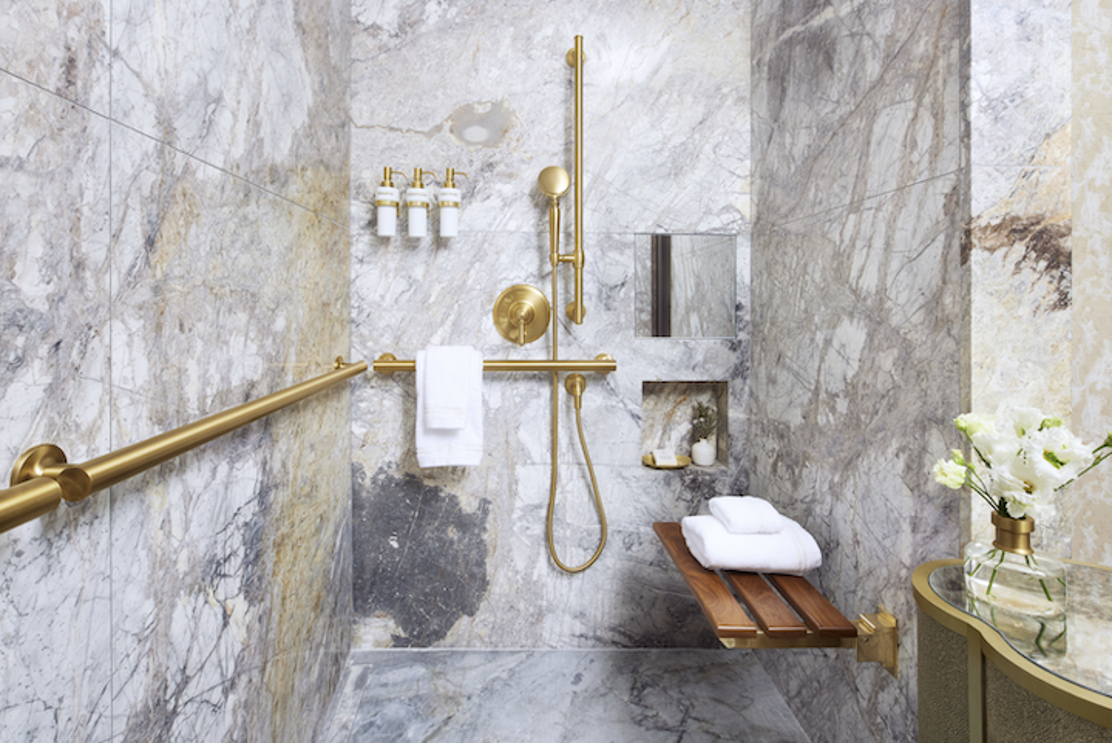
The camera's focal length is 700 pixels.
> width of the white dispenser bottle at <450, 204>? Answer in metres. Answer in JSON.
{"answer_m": 0.07}
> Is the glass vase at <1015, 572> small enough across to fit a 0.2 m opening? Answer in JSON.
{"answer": true}
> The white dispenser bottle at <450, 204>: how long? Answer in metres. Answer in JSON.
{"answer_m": 0.20}
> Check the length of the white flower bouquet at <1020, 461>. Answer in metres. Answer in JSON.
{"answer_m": 0.27}
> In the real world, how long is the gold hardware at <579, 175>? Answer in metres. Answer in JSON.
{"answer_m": 0.85}
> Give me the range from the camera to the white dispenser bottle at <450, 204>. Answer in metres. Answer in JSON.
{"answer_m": 2.01}
